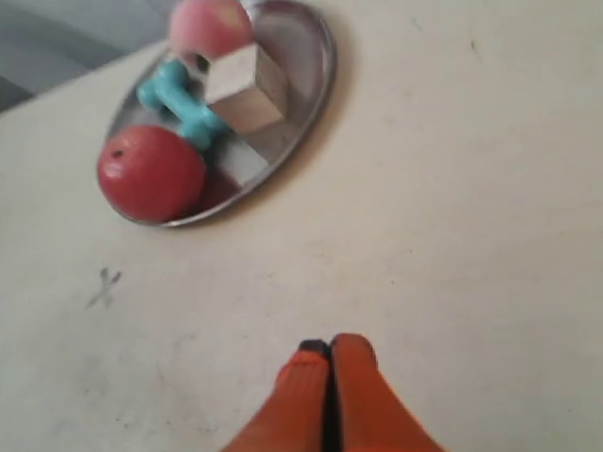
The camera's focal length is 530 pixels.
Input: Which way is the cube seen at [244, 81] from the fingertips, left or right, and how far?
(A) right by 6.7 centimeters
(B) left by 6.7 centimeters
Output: B
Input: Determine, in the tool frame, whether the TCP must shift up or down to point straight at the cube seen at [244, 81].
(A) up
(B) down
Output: A
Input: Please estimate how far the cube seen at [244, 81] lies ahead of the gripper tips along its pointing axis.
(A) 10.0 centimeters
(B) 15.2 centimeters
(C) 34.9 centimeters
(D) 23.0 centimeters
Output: C
